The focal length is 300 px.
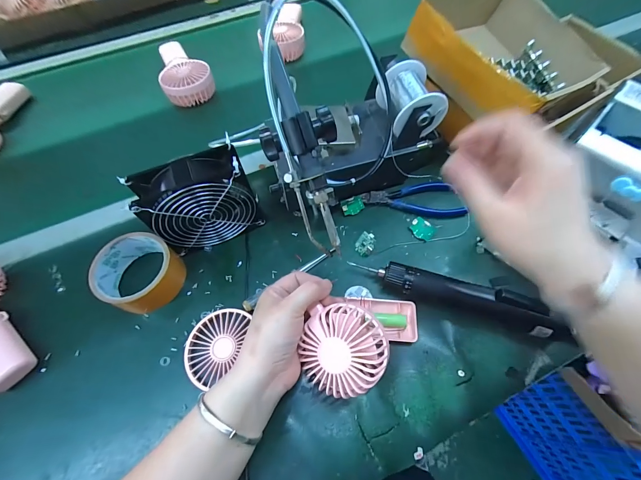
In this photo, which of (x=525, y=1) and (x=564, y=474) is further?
(x=564, y=474)

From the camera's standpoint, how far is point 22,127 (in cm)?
53.8

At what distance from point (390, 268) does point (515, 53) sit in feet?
1.368

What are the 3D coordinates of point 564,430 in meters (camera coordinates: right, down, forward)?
(0.577, 0.452, 0.703)

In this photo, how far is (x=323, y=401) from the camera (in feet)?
1.037

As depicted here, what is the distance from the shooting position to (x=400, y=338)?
0.337 metres

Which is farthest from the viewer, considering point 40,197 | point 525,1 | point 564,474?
point 564,474

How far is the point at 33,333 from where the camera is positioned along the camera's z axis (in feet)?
1.132

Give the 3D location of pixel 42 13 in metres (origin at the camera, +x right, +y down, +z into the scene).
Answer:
(-0.538, -0.439, 0.574)

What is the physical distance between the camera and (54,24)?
596 millimetres

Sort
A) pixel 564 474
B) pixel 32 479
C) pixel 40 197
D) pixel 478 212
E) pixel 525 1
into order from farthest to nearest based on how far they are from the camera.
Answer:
pixel 564 474, pixel 40 197, pixel 525 1, pixel 32 479, pixel 478 212

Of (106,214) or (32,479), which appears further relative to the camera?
(106,214)

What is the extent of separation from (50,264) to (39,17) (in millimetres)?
536

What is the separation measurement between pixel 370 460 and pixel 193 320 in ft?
0.792

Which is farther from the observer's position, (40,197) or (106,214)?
(40,197)

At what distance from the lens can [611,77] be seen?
0.496 m

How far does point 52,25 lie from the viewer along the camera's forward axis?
59.6 centimetres

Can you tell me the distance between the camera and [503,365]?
328 millimetres

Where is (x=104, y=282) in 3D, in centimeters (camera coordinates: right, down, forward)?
(-25.3, 4.9, 34.8)

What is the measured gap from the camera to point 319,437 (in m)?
0.300

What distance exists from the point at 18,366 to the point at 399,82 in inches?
20.86

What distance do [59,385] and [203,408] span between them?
200mm

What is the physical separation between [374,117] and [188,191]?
258 millimetres
